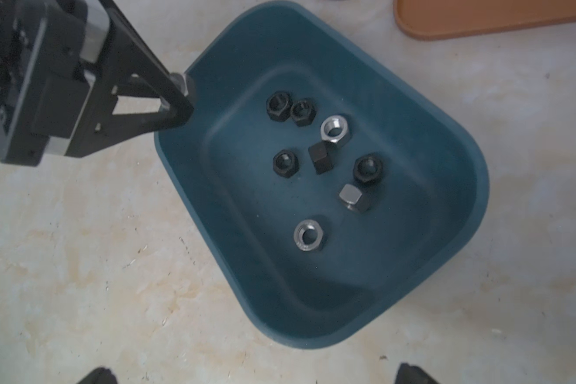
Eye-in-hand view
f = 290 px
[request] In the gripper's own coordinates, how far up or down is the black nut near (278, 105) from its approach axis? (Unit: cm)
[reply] up 4.1 centimetres
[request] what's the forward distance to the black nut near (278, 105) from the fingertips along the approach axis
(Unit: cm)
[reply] 23.6 centimetres
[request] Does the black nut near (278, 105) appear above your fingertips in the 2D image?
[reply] yes
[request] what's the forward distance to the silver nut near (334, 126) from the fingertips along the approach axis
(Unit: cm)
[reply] 19.9 centimetres
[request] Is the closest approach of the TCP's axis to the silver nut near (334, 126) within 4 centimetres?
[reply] no
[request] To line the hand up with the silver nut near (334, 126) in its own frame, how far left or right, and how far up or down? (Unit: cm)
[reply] right 6.6 centimetres, then up 2.9 centimetres
